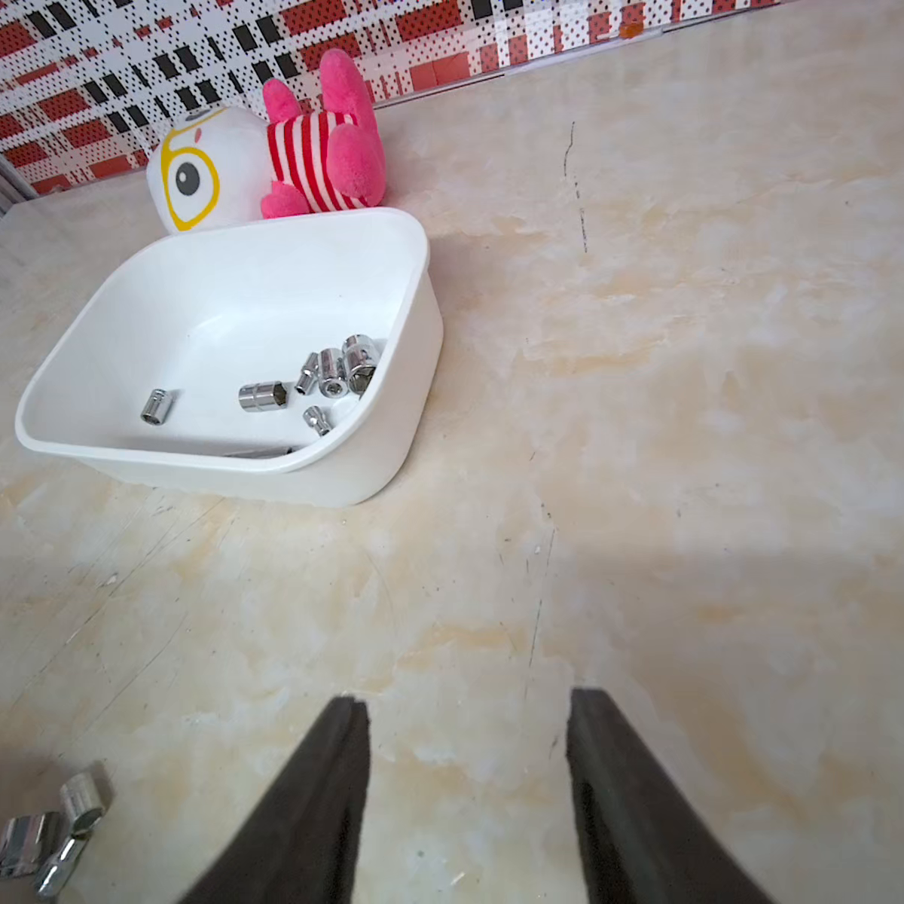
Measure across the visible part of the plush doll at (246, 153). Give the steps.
True size ≈ 18.3 cm
Edge pixels: (147, 178), (375, 122)
Apparent size = √((375 - 147)² + (178 - 122)²) = 235 px
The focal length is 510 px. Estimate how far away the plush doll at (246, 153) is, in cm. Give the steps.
Distance from the camera = focal length · true size / apparent size = 510 · 18.3 / 235 = 39.7 cm
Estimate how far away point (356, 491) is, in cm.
25.9
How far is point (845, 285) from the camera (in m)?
0.263
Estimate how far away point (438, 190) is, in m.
0.416
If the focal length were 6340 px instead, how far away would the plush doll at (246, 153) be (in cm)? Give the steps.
Distance from the camera = focal length · true size / apparent size = 6340 · 18.3 / 235 = 493.7 cm
